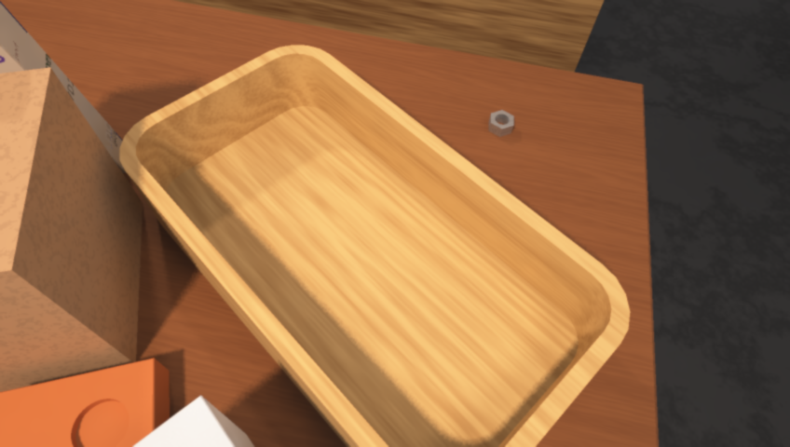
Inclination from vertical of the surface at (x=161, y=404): 0 degrees
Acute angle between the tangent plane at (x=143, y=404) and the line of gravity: 90 degrees
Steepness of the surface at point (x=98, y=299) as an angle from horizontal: 90 degrees
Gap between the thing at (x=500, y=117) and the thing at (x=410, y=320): 7.1 cm
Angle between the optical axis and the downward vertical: 33 degrees
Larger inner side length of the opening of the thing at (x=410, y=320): 24.4 cm
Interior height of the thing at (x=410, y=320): 4.5 cm
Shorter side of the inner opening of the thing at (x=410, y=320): 12.3 cm
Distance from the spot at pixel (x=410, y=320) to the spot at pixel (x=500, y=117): 17.0 cm
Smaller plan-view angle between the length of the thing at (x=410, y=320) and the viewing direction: 46 degrees
